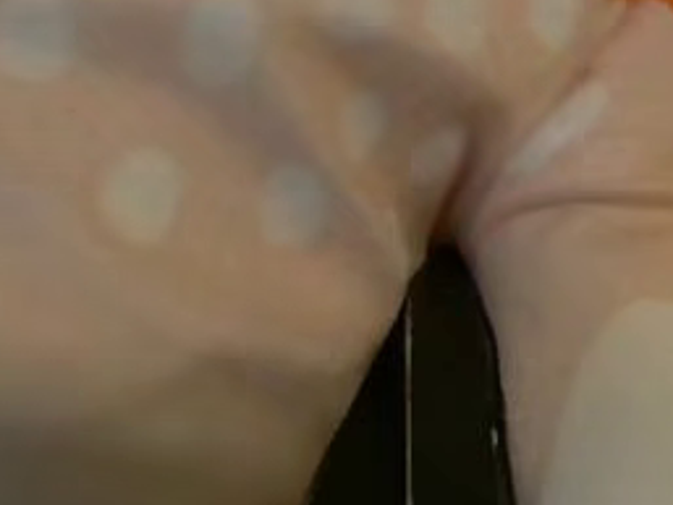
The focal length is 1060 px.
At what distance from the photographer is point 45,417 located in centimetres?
6.9

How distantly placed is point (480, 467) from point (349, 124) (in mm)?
28

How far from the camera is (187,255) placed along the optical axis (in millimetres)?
74

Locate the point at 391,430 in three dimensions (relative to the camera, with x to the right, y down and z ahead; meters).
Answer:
(0.004, 0.012, 0.074)

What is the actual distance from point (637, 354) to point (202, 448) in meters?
0.030

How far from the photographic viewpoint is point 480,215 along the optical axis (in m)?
0.089

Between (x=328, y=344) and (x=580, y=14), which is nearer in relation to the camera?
(x=328, y=344)

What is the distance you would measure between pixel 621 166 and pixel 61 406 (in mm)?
48

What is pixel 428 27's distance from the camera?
0.088 m

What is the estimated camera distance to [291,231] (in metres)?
0.079

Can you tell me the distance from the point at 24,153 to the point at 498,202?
0.124 feet

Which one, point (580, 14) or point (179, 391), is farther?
point (580, 14)

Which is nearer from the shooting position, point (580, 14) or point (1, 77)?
point (1, 77)

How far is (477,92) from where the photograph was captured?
0.293 ft

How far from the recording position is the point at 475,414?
0.074 m

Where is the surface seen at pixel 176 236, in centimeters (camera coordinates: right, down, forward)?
(-1.1, -0.1, 7.4)

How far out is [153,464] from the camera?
0.232 ft

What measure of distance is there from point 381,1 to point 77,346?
0.037m

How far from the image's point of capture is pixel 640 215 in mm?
84

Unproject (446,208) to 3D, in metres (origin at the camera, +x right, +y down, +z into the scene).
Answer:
(0.009, -0.004, 0.089)

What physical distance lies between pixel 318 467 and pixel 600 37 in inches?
1.97
